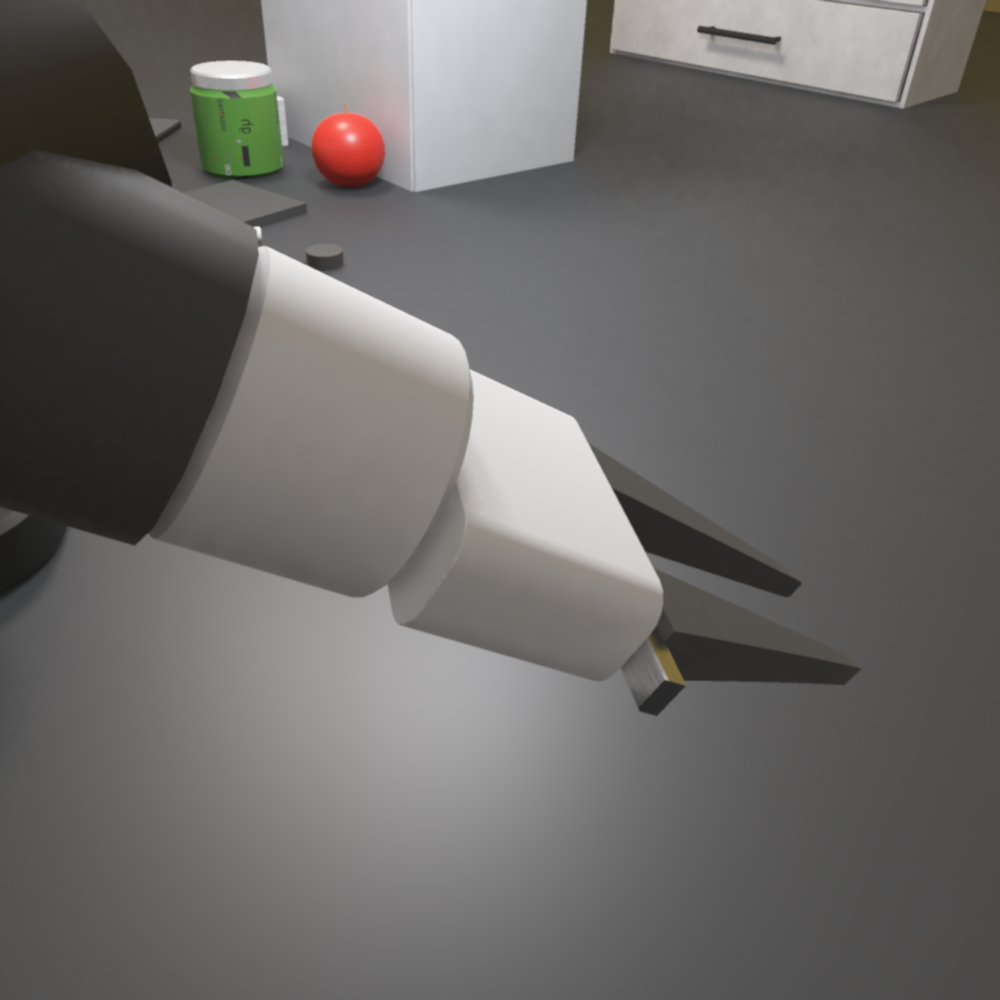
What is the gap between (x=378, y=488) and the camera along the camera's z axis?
16.4 centimetres

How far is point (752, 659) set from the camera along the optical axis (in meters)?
0.217

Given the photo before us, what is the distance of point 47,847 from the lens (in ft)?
0.988

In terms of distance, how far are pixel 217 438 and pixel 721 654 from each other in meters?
0.125

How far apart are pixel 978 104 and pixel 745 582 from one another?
147.5cm

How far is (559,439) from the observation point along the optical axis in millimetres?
223

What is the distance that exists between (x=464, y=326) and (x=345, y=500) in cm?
50.8

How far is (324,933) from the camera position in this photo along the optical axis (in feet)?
0.921

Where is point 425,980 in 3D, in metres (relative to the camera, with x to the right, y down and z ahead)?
(-0.023, 0.147, 0.270)

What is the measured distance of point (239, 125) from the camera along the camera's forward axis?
89.3 cm

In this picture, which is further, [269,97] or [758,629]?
[269,97]

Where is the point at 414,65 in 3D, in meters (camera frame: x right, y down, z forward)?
(-0.082, -0.418, 0.848)

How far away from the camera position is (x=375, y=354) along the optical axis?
0.165 m

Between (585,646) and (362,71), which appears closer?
(585,646)

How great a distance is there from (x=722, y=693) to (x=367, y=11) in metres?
0.784

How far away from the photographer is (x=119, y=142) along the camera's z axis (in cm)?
15.5

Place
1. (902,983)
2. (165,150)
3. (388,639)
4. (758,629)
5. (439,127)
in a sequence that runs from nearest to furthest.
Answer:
(758,629), (902,983), (388,639), (439,127), (165,150)
